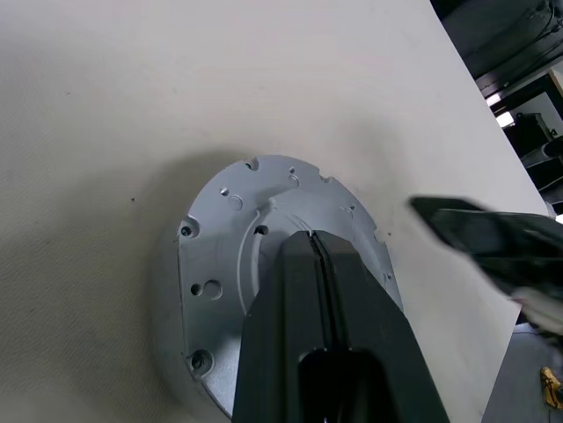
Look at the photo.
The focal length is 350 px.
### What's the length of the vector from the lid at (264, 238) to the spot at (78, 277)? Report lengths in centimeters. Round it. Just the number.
6

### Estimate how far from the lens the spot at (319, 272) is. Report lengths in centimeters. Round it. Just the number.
8

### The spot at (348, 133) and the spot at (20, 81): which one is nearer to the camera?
spot at (20, 81)

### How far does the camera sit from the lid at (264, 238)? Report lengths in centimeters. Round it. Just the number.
11

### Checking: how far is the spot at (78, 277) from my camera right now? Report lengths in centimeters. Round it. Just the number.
10

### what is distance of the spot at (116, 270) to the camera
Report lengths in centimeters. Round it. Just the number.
11

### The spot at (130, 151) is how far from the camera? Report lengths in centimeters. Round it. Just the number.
12

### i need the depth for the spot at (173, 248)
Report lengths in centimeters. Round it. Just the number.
11

